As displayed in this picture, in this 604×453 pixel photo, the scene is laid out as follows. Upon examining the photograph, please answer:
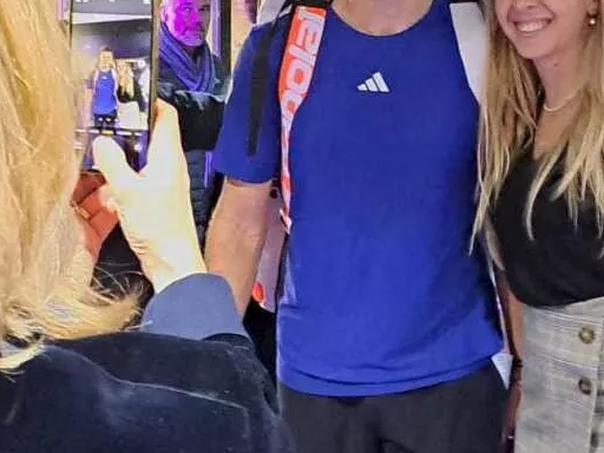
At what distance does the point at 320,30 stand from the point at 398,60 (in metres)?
0.14

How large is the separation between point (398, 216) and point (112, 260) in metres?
0.77

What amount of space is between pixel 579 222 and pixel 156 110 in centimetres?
88

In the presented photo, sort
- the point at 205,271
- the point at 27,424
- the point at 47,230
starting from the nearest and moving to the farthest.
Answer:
the point at 27,424 → the point at 47,230 → the point at 205,271

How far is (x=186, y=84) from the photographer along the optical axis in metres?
2.87

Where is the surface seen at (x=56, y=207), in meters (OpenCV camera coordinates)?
(-0.13, -0.01, 0.60)

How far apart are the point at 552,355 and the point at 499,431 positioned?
26cm

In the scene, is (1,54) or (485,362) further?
(485,362)

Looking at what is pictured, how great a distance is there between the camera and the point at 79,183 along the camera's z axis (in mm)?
887

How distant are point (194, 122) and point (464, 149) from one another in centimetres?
61

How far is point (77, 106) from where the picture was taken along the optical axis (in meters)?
0.61

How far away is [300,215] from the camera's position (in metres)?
1.97

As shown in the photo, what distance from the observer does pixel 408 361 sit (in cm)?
191

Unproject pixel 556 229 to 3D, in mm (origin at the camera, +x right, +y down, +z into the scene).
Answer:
(347, 3, 1709)

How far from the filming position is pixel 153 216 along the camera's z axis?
0.83 meters

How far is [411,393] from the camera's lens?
1.92m

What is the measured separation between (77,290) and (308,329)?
4.24ft

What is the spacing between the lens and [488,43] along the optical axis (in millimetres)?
1869

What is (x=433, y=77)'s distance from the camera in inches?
74.7

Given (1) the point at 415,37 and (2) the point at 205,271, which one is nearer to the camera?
(2) the point at 205,271

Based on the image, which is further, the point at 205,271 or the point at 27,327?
the point at 205,271

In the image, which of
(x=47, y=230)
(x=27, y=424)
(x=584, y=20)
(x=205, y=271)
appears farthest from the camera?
(x=584, y=20)

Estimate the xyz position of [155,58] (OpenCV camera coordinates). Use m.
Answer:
(-0.14, -0.16, 1.09)
